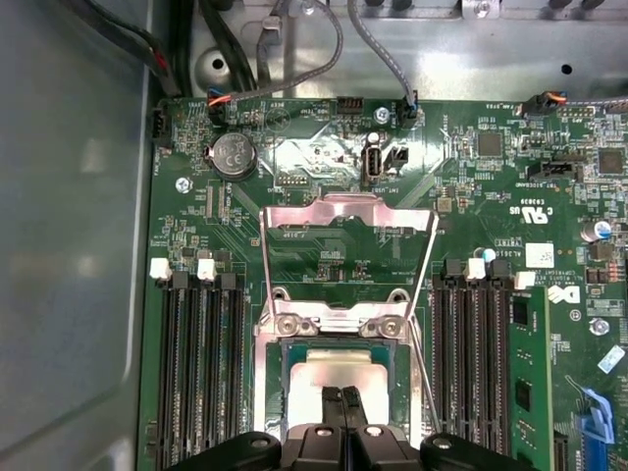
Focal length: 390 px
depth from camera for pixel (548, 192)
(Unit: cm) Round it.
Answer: 18
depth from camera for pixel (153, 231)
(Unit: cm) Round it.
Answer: 18
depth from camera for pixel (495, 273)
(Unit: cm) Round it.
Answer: 16
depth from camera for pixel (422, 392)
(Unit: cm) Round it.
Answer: 17
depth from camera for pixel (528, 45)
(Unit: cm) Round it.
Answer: 20
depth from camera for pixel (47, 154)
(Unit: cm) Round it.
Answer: 12
